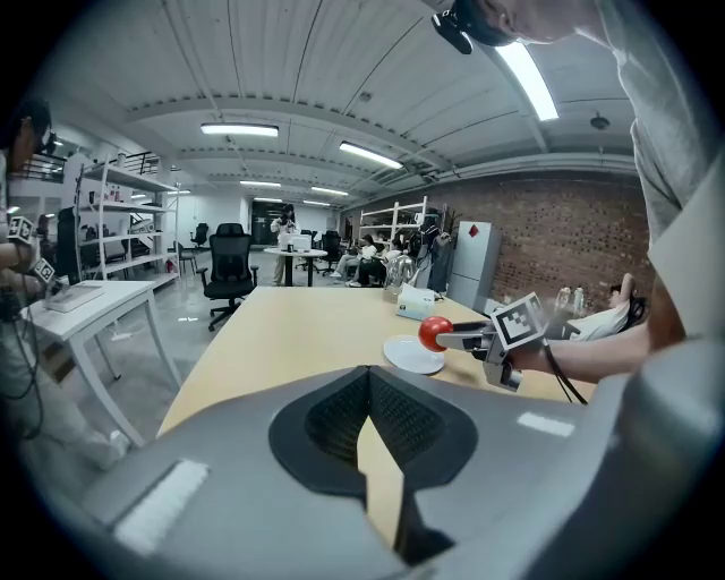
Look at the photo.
true distance the surface at [417, 151] to the surface at [307, 172] (m): 3.06
the surface at [250, 326] distance from lens (m): 0.42
depth to the surface at [307, 172] (m): 4.04
closest to lens, the surface at [476, 296] or the surface at [348, 259]: surface at [476, 296]
the surface at [416, 151] z-depth (m): 2.42
